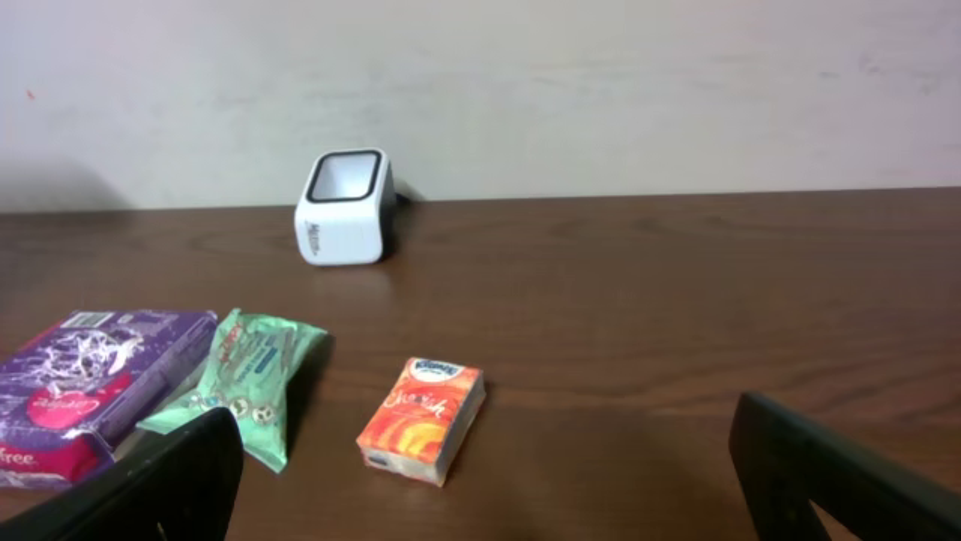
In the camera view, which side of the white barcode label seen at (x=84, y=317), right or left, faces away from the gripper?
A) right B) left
B
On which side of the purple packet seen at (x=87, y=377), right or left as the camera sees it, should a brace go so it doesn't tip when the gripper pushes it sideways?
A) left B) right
A
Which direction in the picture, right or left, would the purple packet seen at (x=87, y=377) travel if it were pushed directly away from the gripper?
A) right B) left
B
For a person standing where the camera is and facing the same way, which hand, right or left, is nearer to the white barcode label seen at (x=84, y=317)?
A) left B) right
A
